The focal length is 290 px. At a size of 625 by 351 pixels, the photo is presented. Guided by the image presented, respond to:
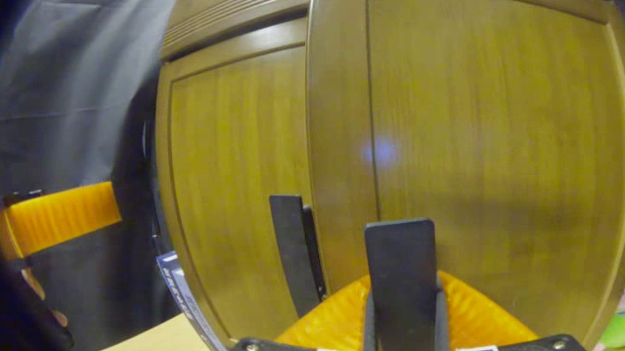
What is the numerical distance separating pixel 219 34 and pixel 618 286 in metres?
0.531

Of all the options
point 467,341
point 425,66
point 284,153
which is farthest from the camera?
point 284,153

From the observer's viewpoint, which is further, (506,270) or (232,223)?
(232,223)

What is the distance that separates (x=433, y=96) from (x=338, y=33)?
7.0cm

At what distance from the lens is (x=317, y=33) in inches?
5.58

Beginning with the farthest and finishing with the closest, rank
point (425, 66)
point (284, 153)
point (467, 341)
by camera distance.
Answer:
point (284, 153) > point (425, 66) > point (467, 341)

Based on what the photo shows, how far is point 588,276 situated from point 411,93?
9.23 inches

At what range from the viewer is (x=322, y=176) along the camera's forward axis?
153 millimetres

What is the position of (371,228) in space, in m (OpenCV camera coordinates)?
(0.026, 0.027, 0.121)

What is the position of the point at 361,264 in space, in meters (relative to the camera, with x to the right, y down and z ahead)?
(0.026, 0.060, 0.155)

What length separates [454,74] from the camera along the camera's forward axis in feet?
0.450

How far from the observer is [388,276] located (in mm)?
120

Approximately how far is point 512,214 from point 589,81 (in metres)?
0.133

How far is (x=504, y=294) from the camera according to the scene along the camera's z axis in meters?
0.150

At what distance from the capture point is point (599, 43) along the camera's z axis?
10.3 centimetres

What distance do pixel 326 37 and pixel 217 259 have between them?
0.312 metres

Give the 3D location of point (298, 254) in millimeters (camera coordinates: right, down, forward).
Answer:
(-15, 75, 228)

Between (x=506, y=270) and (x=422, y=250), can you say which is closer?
(x=422, y=250)

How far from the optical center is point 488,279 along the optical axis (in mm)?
151

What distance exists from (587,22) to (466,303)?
246mm

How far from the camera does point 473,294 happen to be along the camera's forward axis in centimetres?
10.5

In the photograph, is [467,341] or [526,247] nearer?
[467,341]

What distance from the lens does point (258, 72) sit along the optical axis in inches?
10.24
